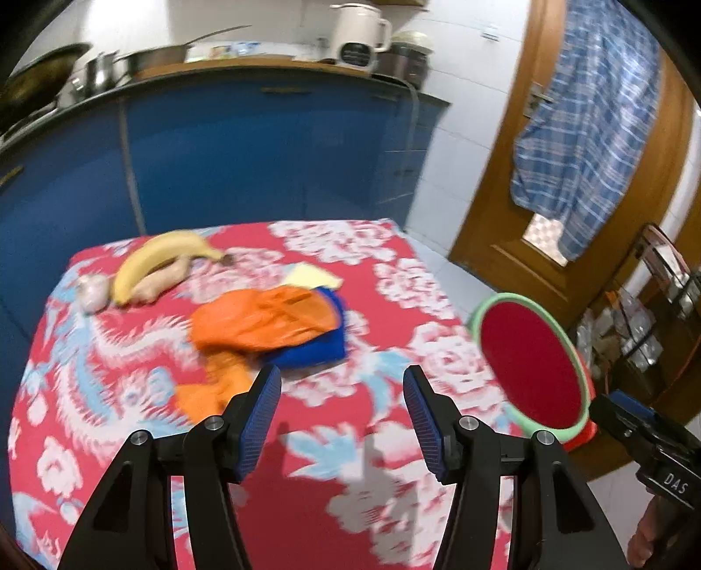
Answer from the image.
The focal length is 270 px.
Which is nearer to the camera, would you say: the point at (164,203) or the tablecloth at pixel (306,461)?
The tablecloth at pixel (306,461).
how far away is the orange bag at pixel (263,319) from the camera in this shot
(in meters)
0.206 m.
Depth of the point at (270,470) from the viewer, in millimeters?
167 mm.
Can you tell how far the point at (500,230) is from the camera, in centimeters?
111.0 cm.
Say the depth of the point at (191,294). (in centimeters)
27.0 cm.
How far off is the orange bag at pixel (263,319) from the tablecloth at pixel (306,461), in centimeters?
11.6 cm.
